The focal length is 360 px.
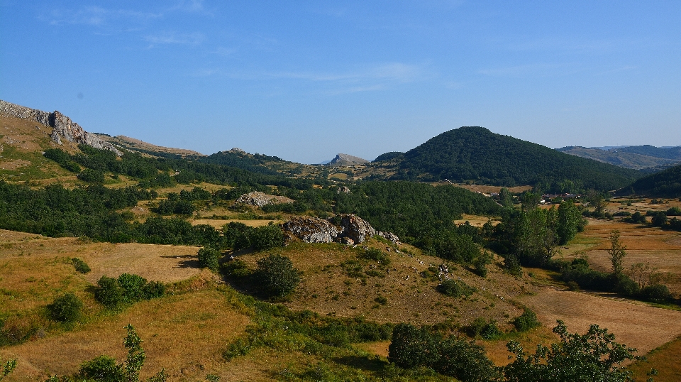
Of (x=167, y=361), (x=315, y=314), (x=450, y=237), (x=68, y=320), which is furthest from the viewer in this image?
(x=450, y=237)

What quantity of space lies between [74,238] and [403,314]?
55671 mm

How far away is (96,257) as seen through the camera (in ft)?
171

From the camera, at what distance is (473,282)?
61.7 metres

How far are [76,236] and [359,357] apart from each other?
60.0 m

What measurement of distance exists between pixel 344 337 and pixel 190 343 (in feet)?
52.0

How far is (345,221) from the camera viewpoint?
64000mm

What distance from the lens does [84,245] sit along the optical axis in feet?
187

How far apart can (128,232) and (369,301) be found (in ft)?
191

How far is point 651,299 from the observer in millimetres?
63938

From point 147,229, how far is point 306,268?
46.2 metres

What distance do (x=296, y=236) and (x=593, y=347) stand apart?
1765 inches

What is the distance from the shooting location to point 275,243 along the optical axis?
2328 inches

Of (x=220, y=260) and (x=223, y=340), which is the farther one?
(x=220, y=260)

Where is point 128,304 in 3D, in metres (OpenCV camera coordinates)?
(-24.10, 12.88, 40.56)

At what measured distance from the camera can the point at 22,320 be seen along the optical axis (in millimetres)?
33156

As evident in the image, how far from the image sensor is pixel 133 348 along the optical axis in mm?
18422

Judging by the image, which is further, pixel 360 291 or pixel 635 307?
pixel 635 307

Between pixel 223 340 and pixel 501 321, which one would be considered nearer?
pixel 223 340

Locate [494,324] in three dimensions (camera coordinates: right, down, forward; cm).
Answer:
(2042, 1768, 4738)

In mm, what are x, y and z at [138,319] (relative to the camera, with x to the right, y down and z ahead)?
(-21165, 13503, 37375)

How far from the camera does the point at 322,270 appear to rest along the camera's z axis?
53.8 metres

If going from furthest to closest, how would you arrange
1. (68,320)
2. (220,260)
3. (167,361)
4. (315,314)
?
(220,260) → (315,314) → (68,320) → (167,361)
